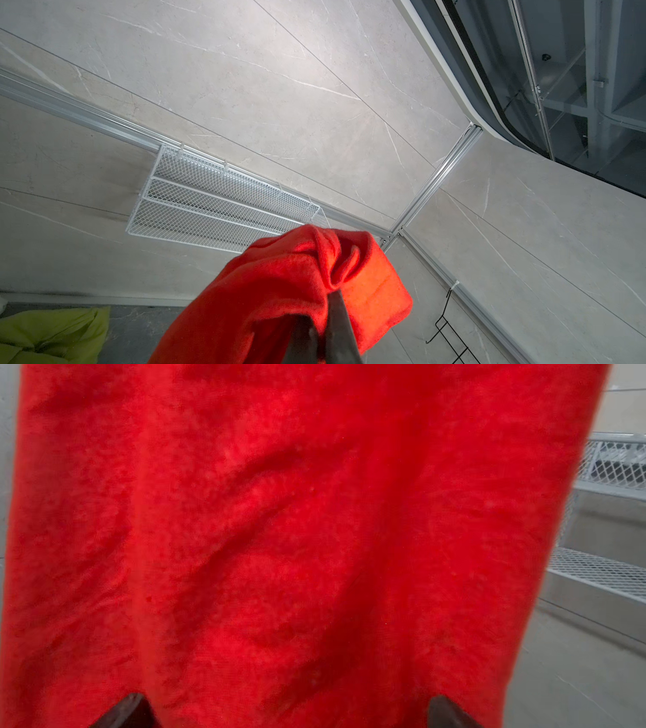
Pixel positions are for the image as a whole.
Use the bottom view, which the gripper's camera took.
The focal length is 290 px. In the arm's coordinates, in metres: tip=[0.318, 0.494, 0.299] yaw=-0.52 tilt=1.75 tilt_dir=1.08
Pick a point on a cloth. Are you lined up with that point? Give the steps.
Cloth: pixel (295, 486)
Spot straight below the gripper: (284, 706)
Error right in the picture ≈ -0.008 m (measured in the arm's xy plane; from this camera angle, the point appears right of the landing spot)
Error up in the picture ≈ -0.004 m
Picture right, in the arm's axes = (cos(yaw), sin(yaw)) = (cos(-0.52), sin(-0.52)) = (0.868, -0.497)
Picture up, in the arm's axes = (-sin(yaw), cos(yaw)) = (0.497, 0.868)
Move = error right × picture right + error up × picture up = -0.008 × (0.868, -0.497) + (-0.004) × (0.497, 0.868) = (-0.009, 0.001) m
New position = tip + move = (0.318, 0.494) + (-0.009, 0.001) = (0.309, 0.495) m
Length of the move = √((-0.009)² + 0.001²) = 0.009 m
Lined up (within 0.02 m)? 0.009 < 0.02, so yes
